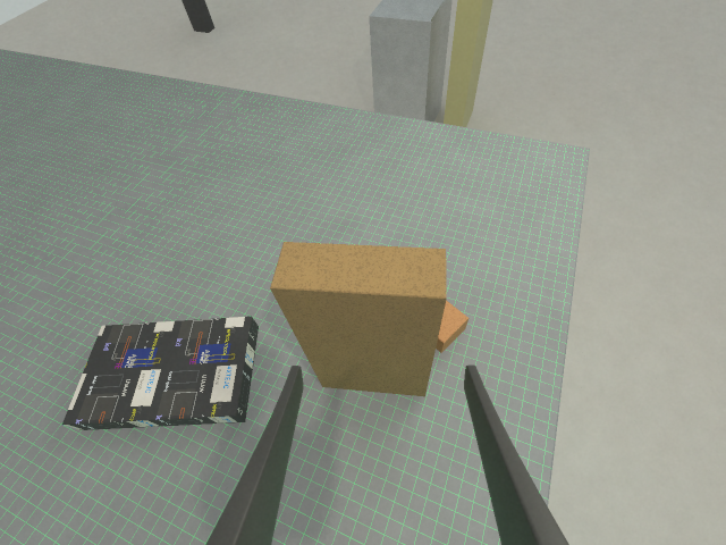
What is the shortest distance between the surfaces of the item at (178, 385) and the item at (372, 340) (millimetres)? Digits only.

89

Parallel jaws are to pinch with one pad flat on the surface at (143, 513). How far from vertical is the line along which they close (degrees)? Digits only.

0

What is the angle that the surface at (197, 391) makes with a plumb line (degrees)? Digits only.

90

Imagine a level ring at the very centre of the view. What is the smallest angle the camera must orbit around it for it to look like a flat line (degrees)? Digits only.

56

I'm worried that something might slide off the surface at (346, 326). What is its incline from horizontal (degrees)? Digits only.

90

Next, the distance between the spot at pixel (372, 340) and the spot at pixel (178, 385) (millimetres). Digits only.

259

